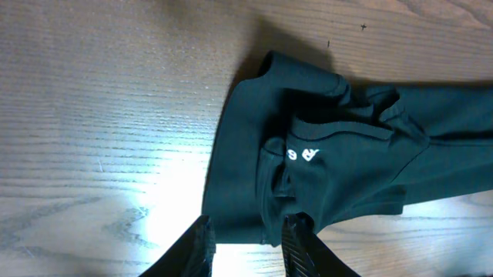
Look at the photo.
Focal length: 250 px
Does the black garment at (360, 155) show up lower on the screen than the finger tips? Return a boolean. False
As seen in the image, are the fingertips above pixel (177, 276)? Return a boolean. True
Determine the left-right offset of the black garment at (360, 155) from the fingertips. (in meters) right 0.103
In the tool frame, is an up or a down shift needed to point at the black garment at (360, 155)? down
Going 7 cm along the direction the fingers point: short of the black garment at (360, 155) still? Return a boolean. True
